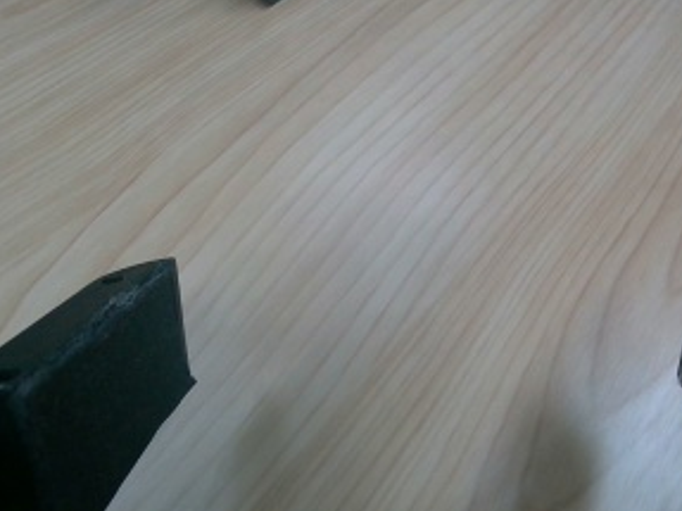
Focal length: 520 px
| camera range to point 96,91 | 6.7 in. |
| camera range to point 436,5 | 7.3 in. |
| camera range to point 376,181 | 5.9 in. |
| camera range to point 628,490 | 4.1 in. |
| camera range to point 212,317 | 5.2 in. |
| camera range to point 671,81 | 6.4 in. |
